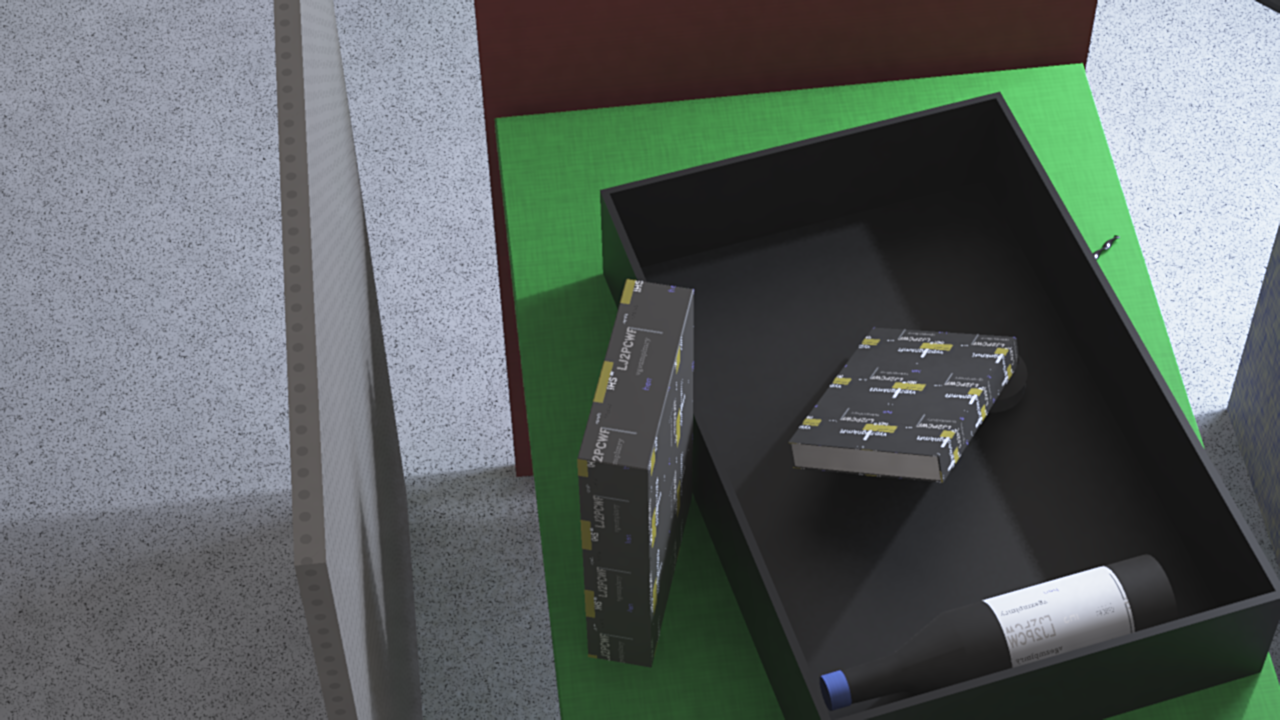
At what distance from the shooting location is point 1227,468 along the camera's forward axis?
3.06 meters

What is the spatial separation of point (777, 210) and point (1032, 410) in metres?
0.32

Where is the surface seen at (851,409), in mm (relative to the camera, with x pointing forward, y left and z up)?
(2209, -186, -44)

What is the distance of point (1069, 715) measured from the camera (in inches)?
81.83

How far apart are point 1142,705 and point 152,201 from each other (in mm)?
1717

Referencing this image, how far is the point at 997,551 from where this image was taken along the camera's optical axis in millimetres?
2206

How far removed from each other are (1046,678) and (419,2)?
73.08 inches

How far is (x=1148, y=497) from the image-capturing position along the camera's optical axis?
224.0 cm

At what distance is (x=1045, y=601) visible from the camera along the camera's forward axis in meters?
2.08

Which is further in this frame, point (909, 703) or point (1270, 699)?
point (1270, 699)

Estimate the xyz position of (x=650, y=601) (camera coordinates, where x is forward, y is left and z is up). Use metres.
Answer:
(2.058, -0.009, -0.198)

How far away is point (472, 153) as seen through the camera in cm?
339.6

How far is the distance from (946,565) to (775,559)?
150mm

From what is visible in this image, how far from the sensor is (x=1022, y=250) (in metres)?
2.42

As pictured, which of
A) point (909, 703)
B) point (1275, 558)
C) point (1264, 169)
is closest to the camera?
point (909, 703)

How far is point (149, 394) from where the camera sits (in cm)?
314.8

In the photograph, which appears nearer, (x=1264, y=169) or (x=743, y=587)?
(x=743, y=587)

